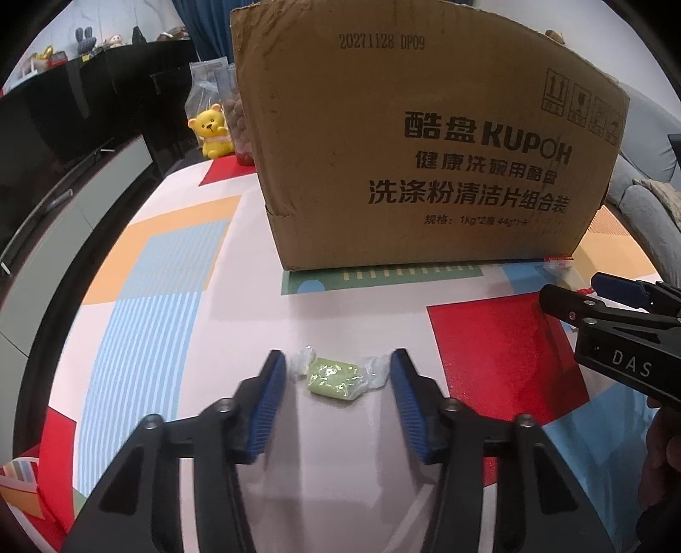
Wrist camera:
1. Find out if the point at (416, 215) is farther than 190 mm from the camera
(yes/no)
No
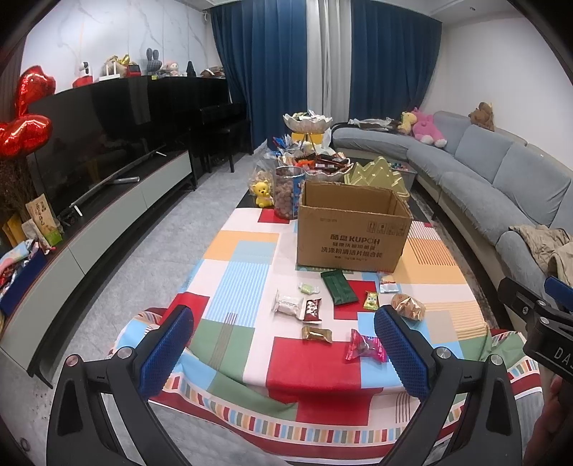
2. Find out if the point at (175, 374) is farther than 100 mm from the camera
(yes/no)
Yes
